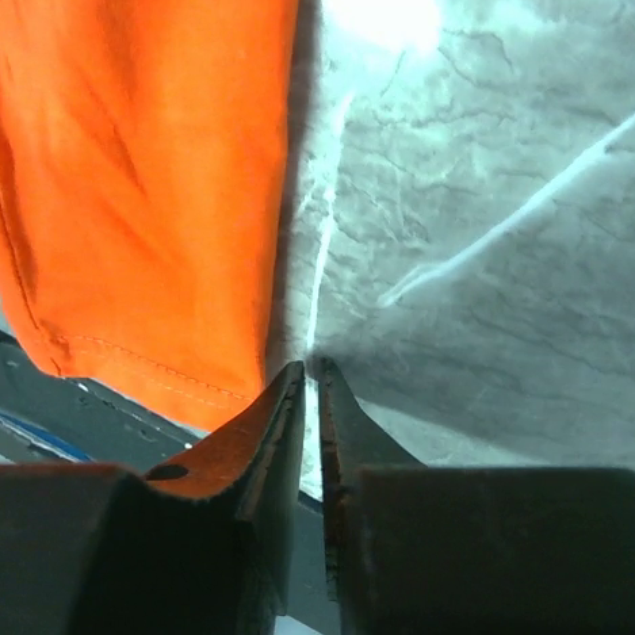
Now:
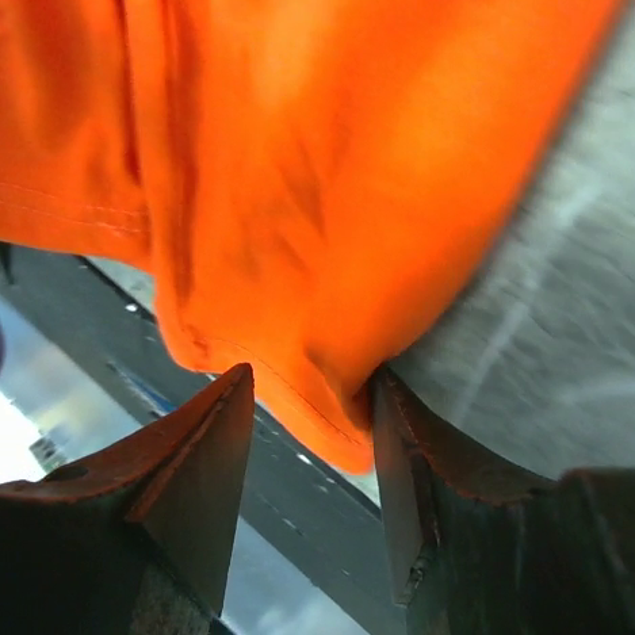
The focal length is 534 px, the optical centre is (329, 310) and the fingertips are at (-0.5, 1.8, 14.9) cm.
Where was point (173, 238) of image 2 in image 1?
[1, 223]
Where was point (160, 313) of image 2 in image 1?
[8, 315]
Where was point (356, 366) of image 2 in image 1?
[218, 323]
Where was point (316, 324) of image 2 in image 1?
[166, 292]
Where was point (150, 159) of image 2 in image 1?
out of view
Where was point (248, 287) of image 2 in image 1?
[89, 264]
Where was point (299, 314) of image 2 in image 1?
[147, 286]
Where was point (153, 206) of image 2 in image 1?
out of view
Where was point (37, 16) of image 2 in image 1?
out of view
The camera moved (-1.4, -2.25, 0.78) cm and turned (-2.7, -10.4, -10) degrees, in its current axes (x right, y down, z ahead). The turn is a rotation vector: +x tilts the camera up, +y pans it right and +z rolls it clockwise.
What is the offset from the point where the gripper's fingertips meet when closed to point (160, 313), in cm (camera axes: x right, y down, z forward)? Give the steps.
Same point in image 1: (8, 315)
Lens distortion: small
Without the rotation = (8, 315) rotated by (2.7, 10.4, 10) degrees = (133, 247)
Parallax in y = 247 − 313 = -66 px
Pixels from centre = 247 − 310 = -63 px
Depth = (focal length × move down − pixels from centre × move ahead) / parallax = (534 × (-2.25) − (-63) × 0.78) / (-66) = (-1201.5 − (-49.14)) / (-66) = -1152.36 / (-66) = 17.5 cm
Right of the camera = (x − centre x) × depth / focal length = (160 − 329) × 17.5 / 534 = -5.5 cm
Down from the camera = (y − centre y) × depth / focal length = (313 − 310) × 17.5 / 534 = 0.1 cm
From the fingertips = (right, down, depth) − fingertips = (-5.5, 0.1, 17.5) − (-0.5, 1.8, 14.9) = (-5.0, -1.7, 2.6) cm
Between the fingers? no
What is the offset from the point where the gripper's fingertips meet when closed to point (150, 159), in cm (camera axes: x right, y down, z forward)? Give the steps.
Same point in image 1: out of view, so can't triangulate
Estimated depth ≈ 14.2 cm
Right of the camera = (x − centre x) × depth / focal length = (150 − 329) × 14.2 / 534 = -4.8 cm
Down from the camera = (y − centre y) × depth / focal length = (159 − 310) × 14.2 / 534 = -4.0 cm
From the fingertips = (right, down, depth) − fingertips = (-4.8, -4.0, 14.2) − (-0.5, 1.8, 14.9) = (-4.3, -5.8, -0.7) cm
Between the fingers? no
